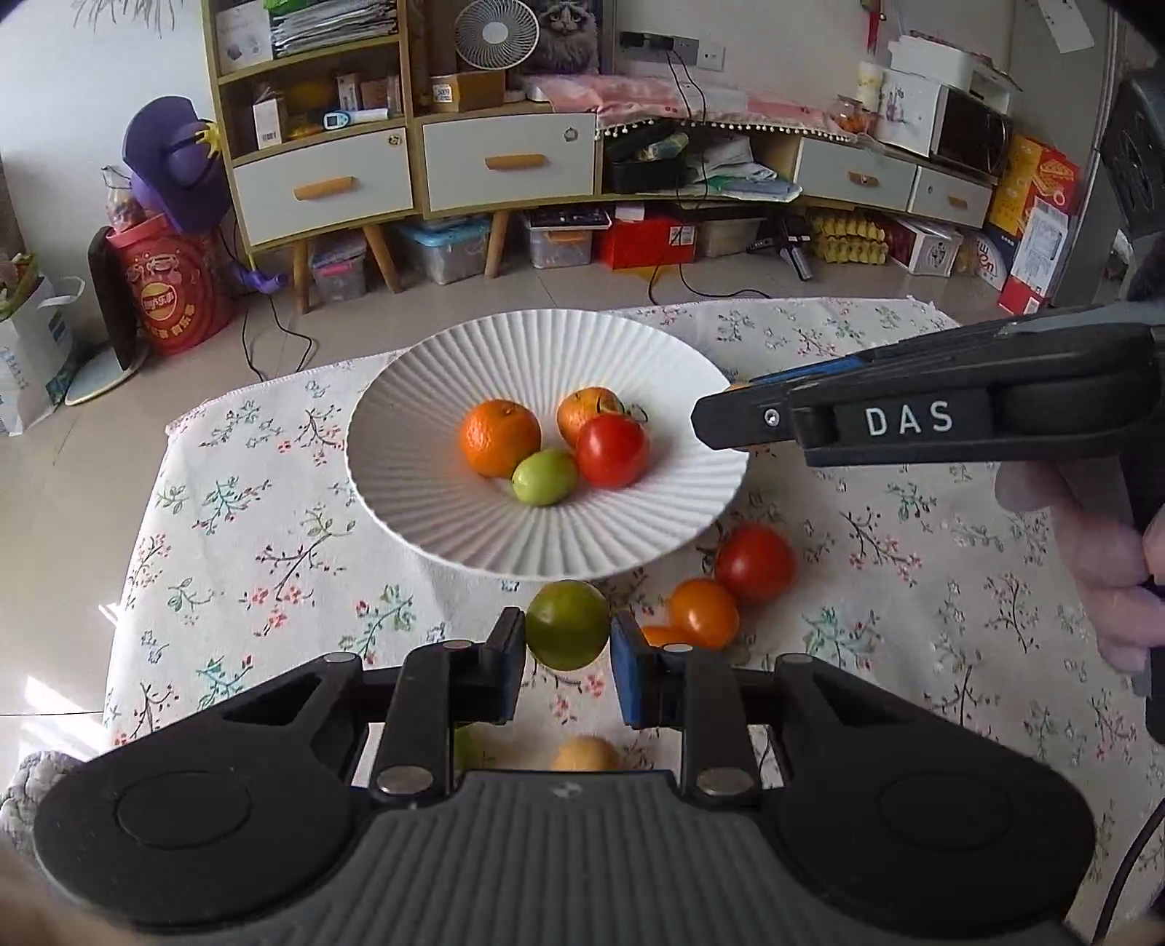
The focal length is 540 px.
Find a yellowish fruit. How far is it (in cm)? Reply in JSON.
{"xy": [586, 753], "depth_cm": 18.0}
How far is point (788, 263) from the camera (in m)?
1.26
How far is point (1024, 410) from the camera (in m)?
0.07
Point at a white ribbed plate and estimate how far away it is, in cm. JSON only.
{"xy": [436, 525], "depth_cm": 23.6}
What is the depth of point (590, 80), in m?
0.92
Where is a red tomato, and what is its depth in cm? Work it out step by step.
Pixel: (611, 450)
Edge pixels: (598, 413), (625, 487)
Size in pixels = sqrt((625 - 598)^2 + (487 - 413)^2) = 79 px
True size ≈ 3.8 cm
Depth = focal length * true size / size in pixels = 540 * 3.8 / 79 = 26.0 cm
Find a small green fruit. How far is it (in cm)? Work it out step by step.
Pixel: (545, 477)
Edge pixels: (514, 494), (575, 463)
Size in pixels = sqrt((575 - 514)^2 + (494 - 463)^2) = 68 px
True size ≈ 3.4 cm
Depth = focal length * true size / size in pixels = 540 * 3.4 / 68 = 27.0 cm
